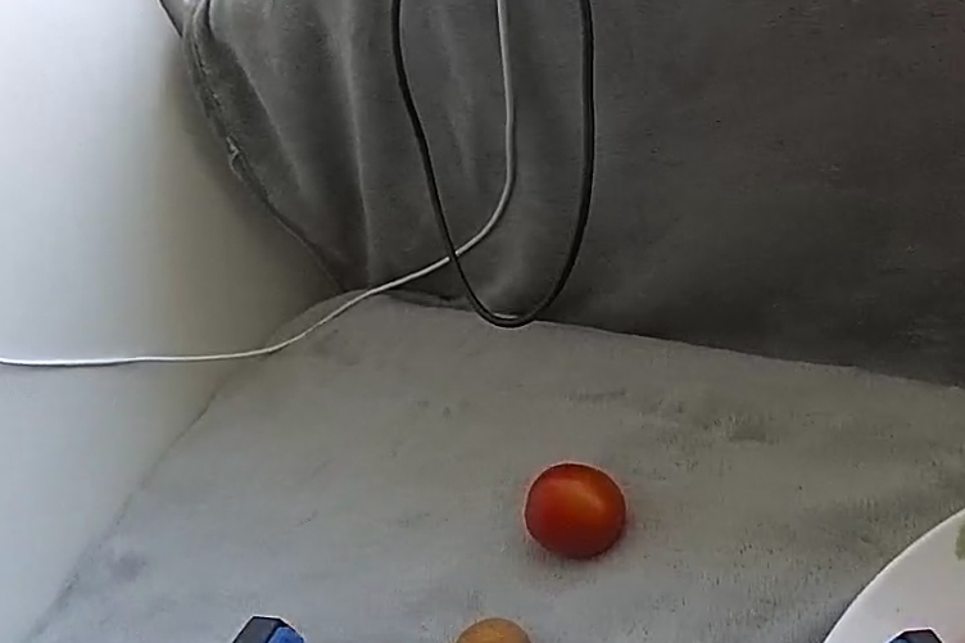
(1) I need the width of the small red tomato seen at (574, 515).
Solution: 33 mm.
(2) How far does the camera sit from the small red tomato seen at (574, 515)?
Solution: 258 mm.
